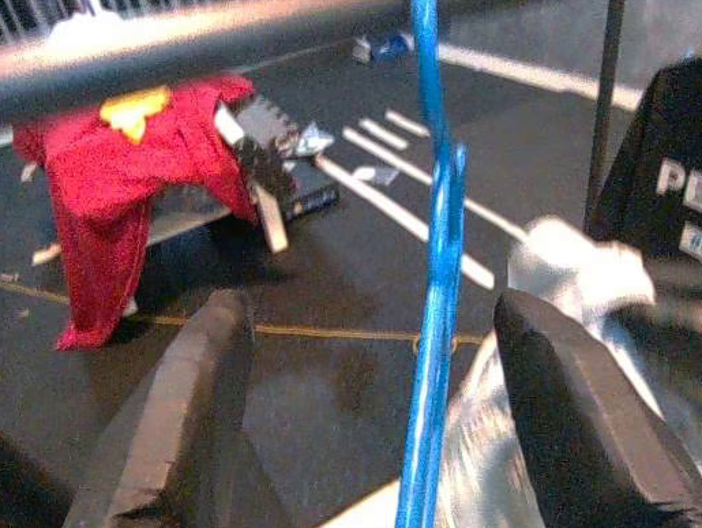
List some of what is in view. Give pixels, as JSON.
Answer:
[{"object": "blue hanger", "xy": [435, 325]}]

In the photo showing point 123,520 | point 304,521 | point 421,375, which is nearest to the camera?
point 123,520

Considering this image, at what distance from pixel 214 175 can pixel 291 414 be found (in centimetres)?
50.3

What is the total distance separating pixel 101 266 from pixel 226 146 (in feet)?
1.182

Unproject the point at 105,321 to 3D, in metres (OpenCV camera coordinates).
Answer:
(-0.558, 0.129, 1.262)

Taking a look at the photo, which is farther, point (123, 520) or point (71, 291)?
point (71, 291)

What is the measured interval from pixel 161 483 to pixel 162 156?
114.7 cm

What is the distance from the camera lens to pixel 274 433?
1.071 meters

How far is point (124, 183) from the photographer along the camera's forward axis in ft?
3.559

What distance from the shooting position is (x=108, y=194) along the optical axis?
3.518ft

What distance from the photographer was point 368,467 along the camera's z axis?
99.7cm

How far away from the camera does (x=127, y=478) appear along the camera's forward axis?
2.49 inches

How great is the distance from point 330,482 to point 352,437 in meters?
0.096

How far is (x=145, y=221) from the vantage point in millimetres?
1125

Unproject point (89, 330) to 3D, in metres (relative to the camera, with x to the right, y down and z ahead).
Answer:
(-0.611, 0.155, 1.293)

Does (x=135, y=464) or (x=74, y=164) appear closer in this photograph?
(x=135, y=464)

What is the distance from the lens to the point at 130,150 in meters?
1.127

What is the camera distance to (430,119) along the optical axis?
5.91 inches
